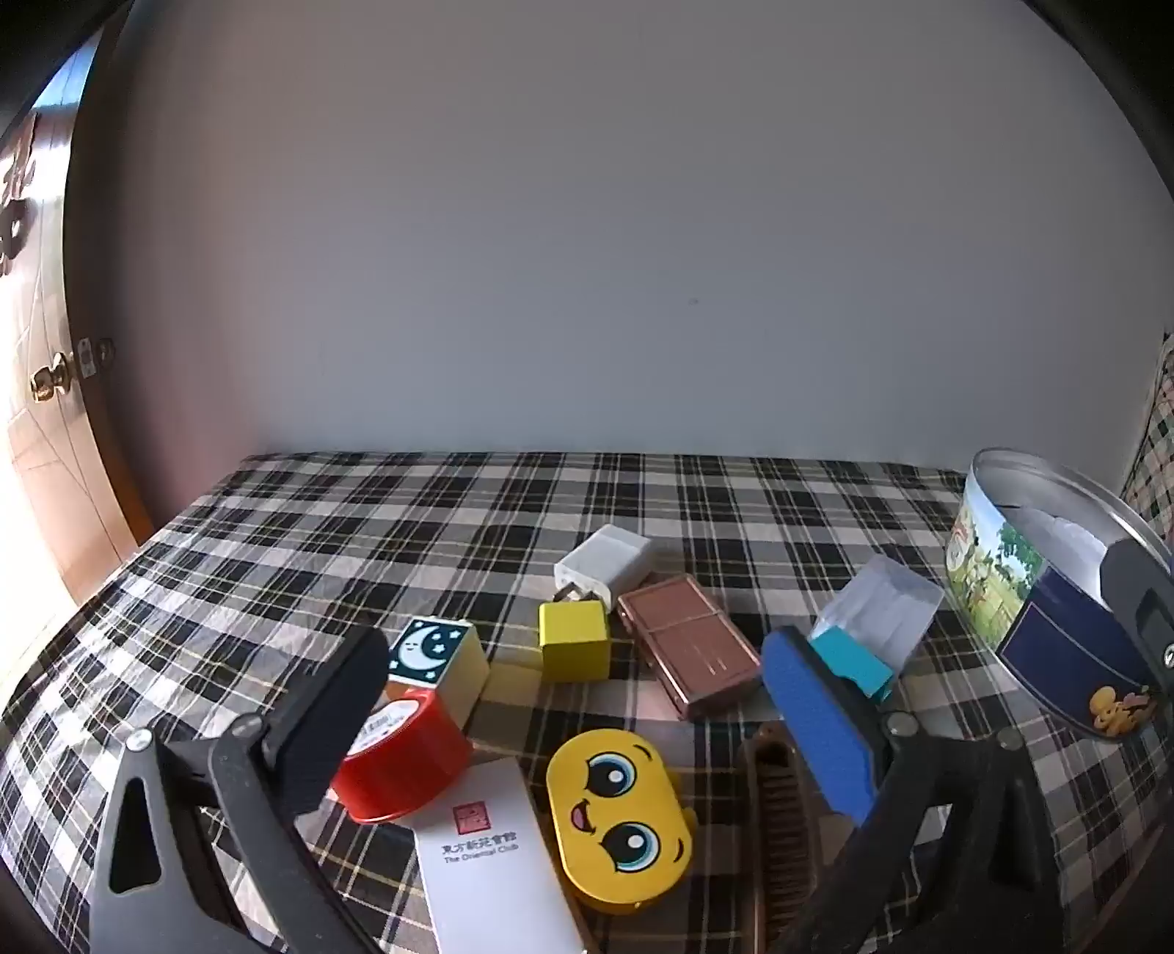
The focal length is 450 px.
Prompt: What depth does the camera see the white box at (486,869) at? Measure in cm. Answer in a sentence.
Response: In this image, the depth of the white box at (486,869) is roughly 9.8 cm.

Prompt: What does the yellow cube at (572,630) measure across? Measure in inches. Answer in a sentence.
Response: In reality, the yellow cube at (572,630) is 1.1 in wide.

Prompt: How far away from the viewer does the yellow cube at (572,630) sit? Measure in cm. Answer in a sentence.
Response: From the lens, the yellow cube at (572,630) is about 18.4 cm away.

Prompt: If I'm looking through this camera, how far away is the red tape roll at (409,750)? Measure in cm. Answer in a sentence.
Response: The red tape roll at (409,750) appears at a camera distance of 11.6 cm.

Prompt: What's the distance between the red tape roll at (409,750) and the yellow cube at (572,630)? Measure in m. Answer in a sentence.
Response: Measured in 3D, the distance from the red tape roll at (409,750) to the yellow cube at (572,630) is 0.087 m.

